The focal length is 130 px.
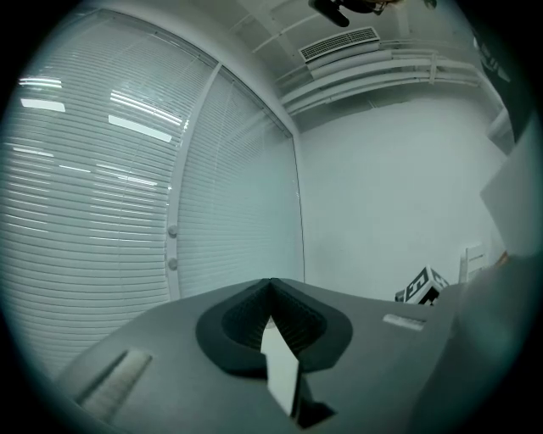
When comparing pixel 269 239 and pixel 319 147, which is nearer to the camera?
pixel 269 239

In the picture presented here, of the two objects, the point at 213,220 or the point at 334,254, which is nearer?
the point at 213,220

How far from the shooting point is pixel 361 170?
1155 millimetres

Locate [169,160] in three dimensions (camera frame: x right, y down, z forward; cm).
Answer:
(-38.3, -20.7, 38.0)

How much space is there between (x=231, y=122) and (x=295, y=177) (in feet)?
2.759

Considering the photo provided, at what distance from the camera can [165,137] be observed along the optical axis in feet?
1.180

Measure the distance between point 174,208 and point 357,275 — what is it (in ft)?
4.753

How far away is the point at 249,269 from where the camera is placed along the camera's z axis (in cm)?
64.9

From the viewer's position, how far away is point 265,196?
2.776ft

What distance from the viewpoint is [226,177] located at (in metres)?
0.607

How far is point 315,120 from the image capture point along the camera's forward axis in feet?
5.157

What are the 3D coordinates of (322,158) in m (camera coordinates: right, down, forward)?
(0.622, -0.697, 1.424)

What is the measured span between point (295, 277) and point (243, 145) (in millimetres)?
1105

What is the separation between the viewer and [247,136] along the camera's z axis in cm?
76.8

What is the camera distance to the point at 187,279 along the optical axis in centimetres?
39.7

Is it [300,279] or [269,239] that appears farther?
[300,279]

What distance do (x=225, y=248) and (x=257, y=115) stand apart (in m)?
1.048

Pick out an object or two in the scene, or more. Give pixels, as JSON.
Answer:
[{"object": "window blinds", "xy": [93, 196]}]
